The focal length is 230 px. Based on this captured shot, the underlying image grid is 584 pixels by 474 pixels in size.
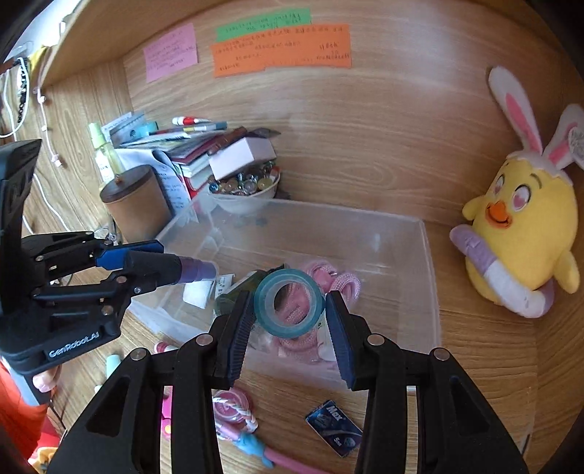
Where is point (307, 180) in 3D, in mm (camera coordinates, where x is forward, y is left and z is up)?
(346, -31, 97)

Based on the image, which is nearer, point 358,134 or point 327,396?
point 327,396

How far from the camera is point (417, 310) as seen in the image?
0.158m

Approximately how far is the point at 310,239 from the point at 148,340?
222 millimetres

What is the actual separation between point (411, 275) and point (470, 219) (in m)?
0.154

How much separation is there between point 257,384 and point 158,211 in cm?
26.1

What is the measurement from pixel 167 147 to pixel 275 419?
1.042 ft

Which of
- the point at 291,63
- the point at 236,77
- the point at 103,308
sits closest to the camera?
the point at 103,308

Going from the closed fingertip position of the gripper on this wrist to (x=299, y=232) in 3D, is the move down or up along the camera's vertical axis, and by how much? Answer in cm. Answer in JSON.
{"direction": "up", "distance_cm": 4.7}

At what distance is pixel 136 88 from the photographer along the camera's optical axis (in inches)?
12.55

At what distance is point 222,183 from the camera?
0.312 metres

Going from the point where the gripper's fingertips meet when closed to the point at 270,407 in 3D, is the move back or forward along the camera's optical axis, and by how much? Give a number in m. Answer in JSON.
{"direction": "forward", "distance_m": 0.023}

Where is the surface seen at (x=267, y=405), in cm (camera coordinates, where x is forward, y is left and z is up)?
(15.4, 1.7, -13.8)

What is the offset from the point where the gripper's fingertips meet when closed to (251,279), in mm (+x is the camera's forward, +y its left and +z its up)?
(66, 33, 3)

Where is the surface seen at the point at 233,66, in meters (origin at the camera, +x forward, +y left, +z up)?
(0.254, 0.081, 0.263)

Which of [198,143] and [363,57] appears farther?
[198,143]

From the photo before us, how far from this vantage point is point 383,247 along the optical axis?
0.759 feet

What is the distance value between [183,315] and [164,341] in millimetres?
38

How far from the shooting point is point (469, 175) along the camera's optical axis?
0.745ft

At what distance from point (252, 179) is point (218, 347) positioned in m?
0.269

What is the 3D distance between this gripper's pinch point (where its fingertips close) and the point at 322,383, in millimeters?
96

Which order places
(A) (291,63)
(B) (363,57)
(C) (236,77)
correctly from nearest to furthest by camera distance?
(B) (363,57)
(A) (291,63)
(C) (236,77)

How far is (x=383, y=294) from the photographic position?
224 mm

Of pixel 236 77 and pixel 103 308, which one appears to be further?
pixel 236 77

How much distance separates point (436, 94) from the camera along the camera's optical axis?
0.184 meters

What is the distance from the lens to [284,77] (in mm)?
249

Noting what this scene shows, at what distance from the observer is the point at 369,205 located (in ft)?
1.082
